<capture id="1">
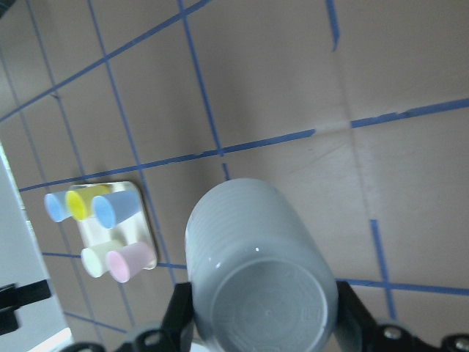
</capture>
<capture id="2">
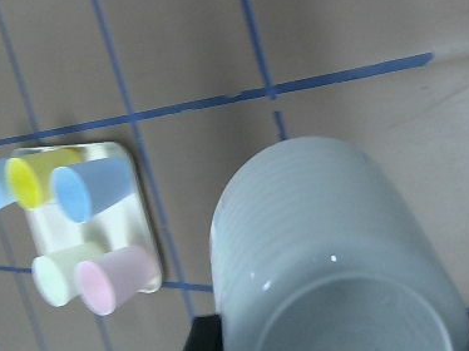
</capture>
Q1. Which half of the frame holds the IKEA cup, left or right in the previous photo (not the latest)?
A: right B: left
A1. B

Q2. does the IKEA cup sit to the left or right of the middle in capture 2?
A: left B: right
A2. A

